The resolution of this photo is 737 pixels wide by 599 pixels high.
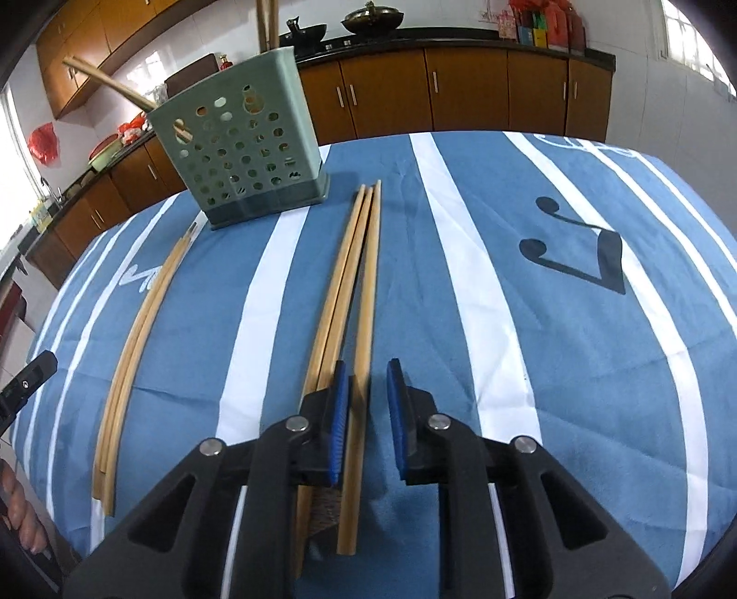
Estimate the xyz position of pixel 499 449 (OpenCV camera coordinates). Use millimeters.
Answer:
(36, 41, 64)

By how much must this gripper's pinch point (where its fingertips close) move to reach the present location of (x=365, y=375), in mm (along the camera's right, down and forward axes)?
(-2, -1, 2)

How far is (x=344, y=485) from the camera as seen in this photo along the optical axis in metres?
0.100

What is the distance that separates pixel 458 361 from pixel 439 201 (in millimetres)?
141

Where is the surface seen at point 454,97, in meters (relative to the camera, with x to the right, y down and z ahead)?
(0.416, -0.967, 1.050)

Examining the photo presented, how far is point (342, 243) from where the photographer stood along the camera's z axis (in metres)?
0.193

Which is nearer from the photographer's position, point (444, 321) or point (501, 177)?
point (444, 321)

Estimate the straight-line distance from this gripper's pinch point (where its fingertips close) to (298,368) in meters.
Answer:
0.040

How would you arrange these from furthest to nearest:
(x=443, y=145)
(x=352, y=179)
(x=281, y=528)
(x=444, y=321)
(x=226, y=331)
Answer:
(x=443, y=145)
(x=352, y=179)
(x=226, y=331)
(x=444, y=321)
(x=281, y=528)

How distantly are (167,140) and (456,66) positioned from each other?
1330 millimetres

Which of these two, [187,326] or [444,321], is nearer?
[444,321]

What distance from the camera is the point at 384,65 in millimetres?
935

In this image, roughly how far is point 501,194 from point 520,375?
0.163m

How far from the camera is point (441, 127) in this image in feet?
3.888

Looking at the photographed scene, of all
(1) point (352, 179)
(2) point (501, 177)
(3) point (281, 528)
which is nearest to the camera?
(3) point (281, 528)

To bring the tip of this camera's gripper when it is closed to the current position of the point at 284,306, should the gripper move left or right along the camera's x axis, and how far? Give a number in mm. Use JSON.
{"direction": "left", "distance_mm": 53}

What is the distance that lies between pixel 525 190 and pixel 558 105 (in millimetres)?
1512

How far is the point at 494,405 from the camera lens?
0.370ft

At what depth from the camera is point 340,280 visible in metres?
0.170

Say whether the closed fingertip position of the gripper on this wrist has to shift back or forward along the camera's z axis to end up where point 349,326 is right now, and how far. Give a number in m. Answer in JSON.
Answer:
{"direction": "forward", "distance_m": 0.025}

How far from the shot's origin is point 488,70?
0.917 m

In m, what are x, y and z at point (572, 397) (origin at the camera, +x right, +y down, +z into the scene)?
(0.099, 0.047, 0.104)

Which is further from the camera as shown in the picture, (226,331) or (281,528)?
(226,331)

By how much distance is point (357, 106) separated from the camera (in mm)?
1093

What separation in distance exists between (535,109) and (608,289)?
1.529 m

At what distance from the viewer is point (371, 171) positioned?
269mm

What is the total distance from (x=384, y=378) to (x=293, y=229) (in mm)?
152
